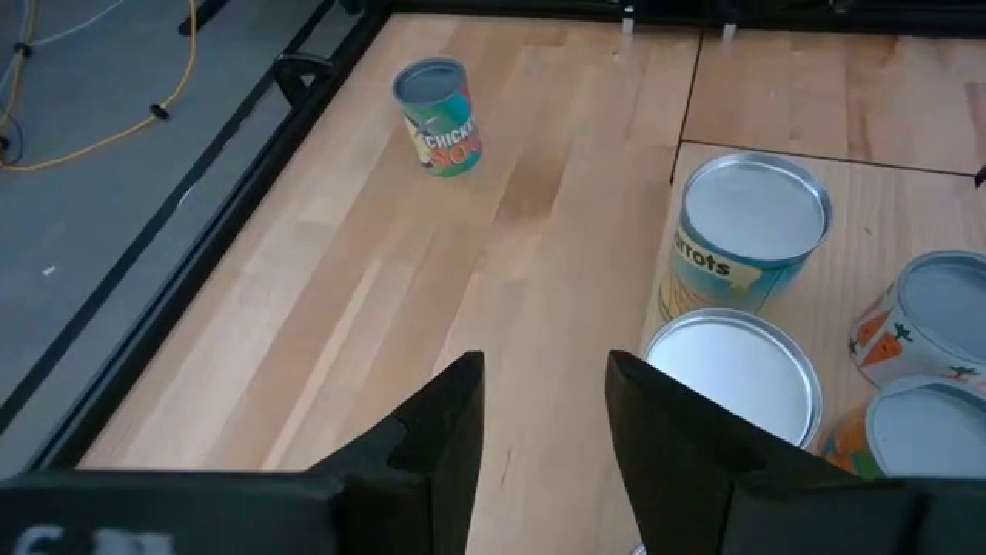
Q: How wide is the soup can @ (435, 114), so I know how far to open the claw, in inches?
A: Around 2.3 inches, I'd say.
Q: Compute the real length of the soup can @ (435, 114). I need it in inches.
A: Roughly 4.2 inches.
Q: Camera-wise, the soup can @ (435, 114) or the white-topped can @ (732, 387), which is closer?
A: Going with the white-topped can.
